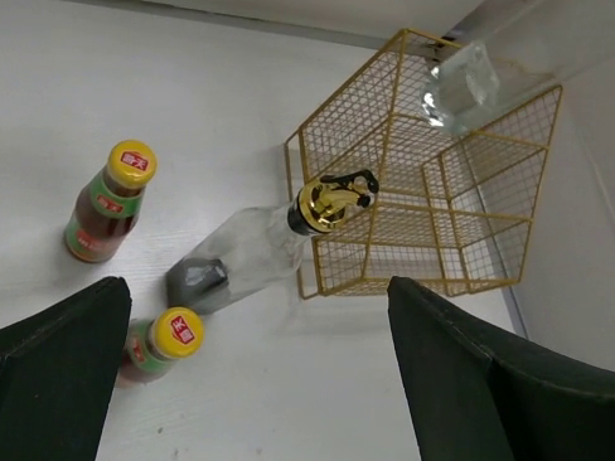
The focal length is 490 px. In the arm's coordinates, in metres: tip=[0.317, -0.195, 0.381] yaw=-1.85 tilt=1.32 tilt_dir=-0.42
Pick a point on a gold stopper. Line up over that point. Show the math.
Gold stopper: at (329, 200)
Going straight down, the gripper lands at: (80, 390)
Gap right in the picture ≈ 0.102 m
Gap up in the picture ≈ 0.099 m
Picture right, in the arm's axes = (cos(yaw), sin(yaw)) = (cos(-1.85), sin(-1.85)) = (-0.276, -0.961)
Picture up, in the arm's axes = (-sin(yaw), cos(yaw)) = (0.961, -0.276)
Move = gap right * picture right + gap up * picture up = 0.102 * (-0.276, -0.961) + 0.099 * (0.961, -0.276) = (0.067, -0.125) m
Goal = tip + move = (0.317, -0.195) + (0.067, -0.125) = (0.384, -0.320) m
Distance to move = sqrt(0.067^2 + (-0.125)^2) = 0.142 m
Already lined up (within 0.02 m)? 0.142 >= 0.02, so no
